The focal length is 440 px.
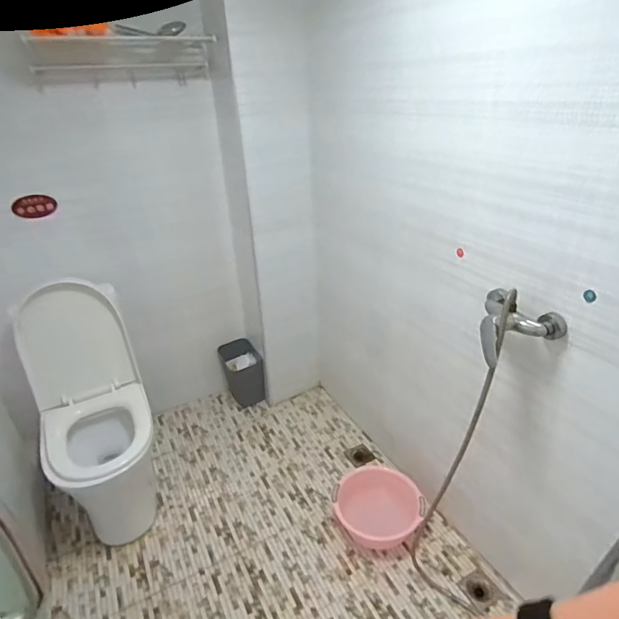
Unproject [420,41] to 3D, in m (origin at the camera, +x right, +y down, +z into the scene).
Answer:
(0.268, -0.649, 1.067)

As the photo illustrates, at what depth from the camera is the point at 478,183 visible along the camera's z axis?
1.034 metres

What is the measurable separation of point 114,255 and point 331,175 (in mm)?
897

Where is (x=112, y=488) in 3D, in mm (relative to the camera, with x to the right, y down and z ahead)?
(-649, 589, 1454)

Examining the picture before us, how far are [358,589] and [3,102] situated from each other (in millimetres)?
1798

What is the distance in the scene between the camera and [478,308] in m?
1.143

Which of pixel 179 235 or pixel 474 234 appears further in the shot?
pixel 179 235

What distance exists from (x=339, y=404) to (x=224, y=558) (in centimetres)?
77.4

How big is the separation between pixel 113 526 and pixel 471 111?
1.595 metres

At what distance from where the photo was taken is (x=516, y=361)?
3.462 feet

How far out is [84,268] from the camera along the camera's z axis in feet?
5.395

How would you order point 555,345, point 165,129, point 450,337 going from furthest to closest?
point 165,129 > point 450,337 > point 555,345

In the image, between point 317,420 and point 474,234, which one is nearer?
point 474,234

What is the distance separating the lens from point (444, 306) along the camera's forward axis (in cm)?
126.8

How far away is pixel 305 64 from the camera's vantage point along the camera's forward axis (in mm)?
1486

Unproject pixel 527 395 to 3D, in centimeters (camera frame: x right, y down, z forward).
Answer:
(52.9, 20.9, 106.8)

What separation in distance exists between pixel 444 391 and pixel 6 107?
1.573 meters

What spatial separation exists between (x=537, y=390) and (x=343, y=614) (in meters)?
0.835

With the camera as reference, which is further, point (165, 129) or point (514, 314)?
point (165, 129)

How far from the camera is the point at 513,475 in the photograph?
1206 mm

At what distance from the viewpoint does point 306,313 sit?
6.030ft

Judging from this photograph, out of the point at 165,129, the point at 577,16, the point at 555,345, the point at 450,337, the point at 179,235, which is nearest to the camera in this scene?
the point at 577,16

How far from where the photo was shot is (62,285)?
4.548 ft
